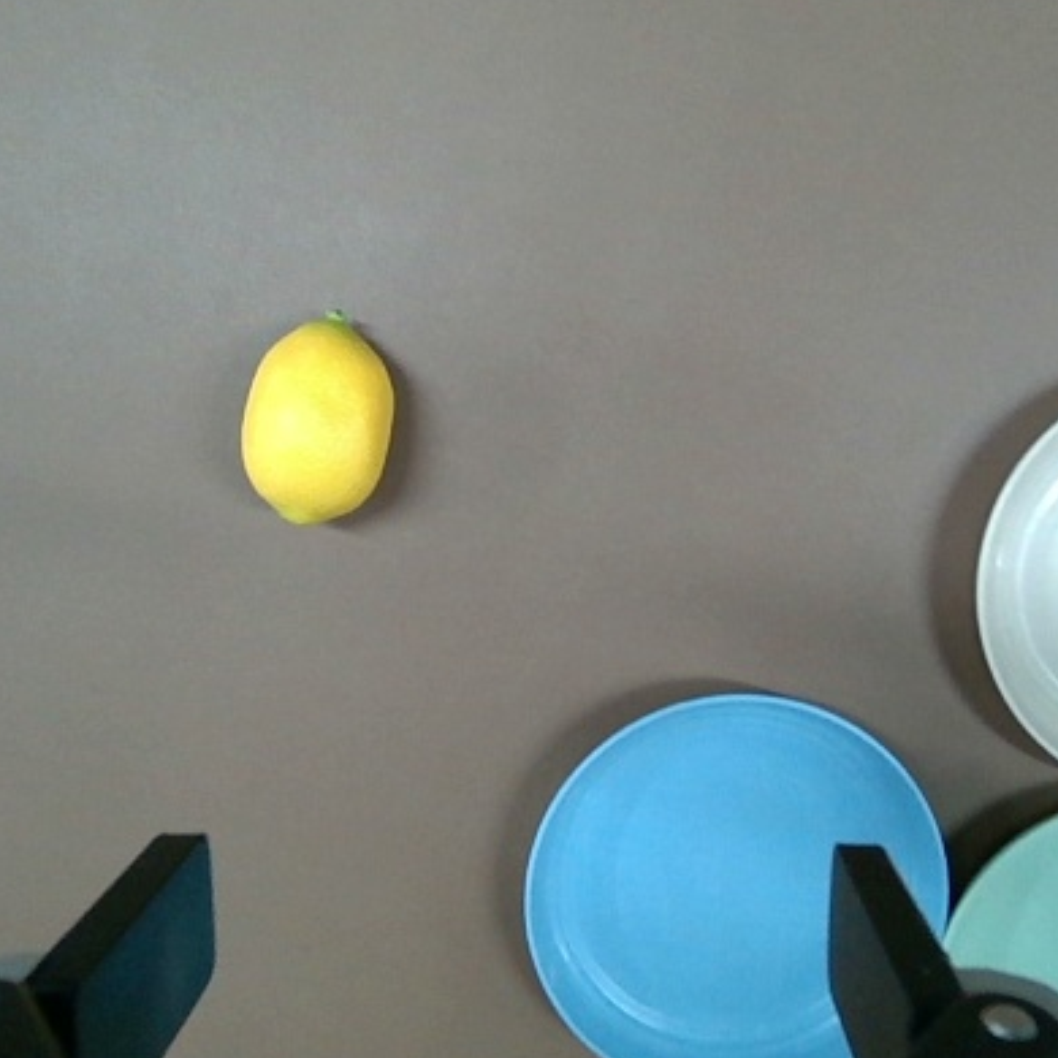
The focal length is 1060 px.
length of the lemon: 8.6 cm.
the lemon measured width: 6.0 cm.
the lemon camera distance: 43.4 cm.
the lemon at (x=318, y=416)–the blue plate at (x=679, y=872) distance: 27.4 cm.
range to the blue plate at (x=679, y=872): 50.6 cm.
